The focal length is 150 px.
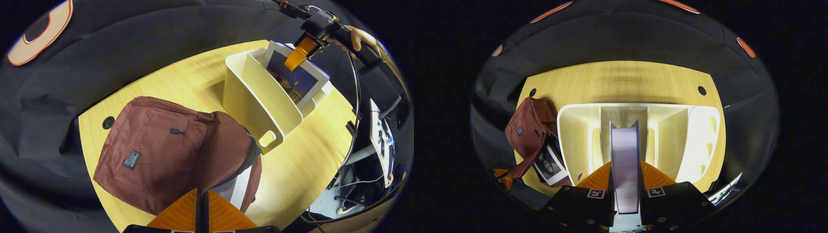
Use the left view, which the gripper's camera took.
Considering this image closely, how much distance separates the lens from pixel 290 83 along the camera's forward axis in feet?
1.001

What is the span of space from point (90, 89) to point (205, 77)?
0.407m

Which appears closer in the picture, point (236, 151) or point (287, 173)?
point (236, 151)

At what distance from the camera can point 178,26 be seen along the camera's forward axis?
1.215 feet

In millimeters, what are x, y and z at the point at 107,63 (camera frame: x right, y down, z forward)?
(-291, -195, 327)

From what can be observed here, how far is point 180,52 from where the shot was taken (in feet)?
1.647

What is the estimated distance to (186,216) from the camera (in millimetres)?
83

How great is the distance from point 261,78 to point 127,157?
1.319 ft

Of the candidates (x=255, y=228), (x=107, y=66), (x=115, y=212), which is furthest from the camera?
(x=107, y=66)

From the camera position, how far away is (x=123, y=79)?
17.10 inches

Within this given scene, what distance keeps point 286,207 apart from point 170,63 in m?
0.684

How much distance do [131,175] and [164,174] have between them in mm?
80

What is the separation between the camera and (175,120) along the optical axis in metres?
0.338

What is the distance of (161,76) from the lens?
50.7 cm

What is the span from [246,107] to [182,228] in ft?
1.022

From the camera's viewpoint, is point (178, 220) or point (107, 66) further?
point (107, 66)

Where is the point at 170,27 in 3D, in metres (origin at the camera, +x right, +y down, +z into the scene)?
(-0.102, -0.320, 0.357)

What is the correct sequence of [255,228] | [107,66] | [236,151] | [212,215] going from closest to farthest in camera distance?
1. [255,228]
2. [212,215]
3. [236,151]
4. [107,66]

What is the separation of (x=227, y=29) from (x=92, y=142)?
695mm

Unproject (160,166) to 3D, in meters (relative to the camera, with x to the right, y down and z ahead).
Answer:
(-0.104, 0.125, 0.288)

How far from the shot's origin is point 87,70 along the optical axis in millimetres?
295

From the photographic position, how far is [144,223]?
238mm

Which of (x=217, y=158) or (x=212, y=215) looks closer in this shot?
(x=212, y=215)
